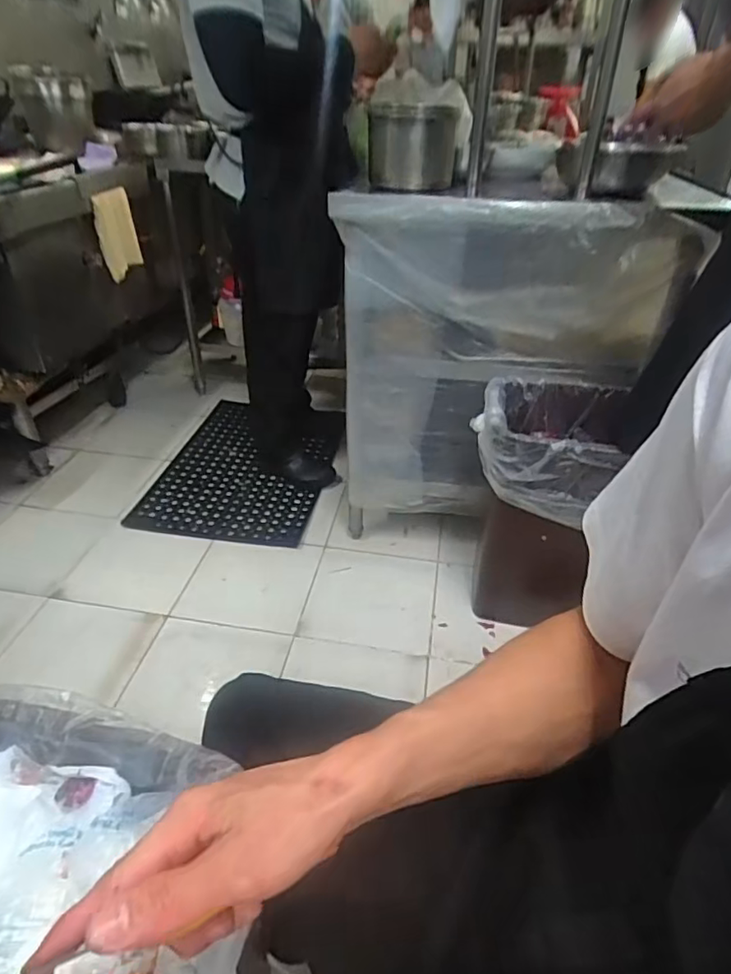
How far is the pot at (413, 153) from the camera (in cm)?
99.8
